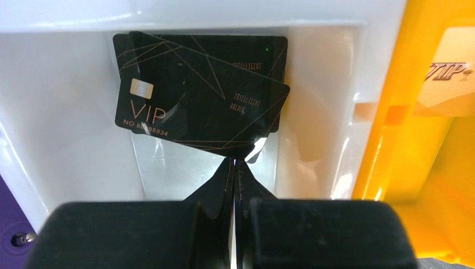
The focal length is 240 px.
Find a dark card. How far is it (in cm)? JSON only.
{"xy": [196, 102], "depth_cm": 13.2}
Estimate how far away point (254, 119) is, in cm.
13.8
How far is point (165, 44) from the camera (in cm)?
11.7
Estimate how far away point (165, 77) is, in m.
0.125
